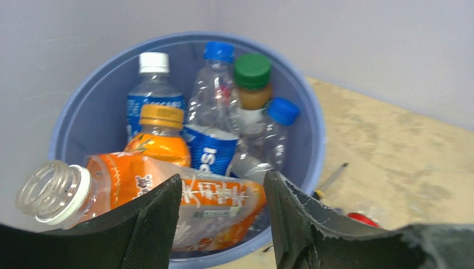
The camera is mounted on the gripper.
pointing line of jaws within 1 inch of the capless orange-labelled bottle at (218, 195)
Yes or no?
No.
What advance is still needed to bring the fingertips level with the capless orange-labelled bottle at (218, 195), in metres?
0.010 metres.
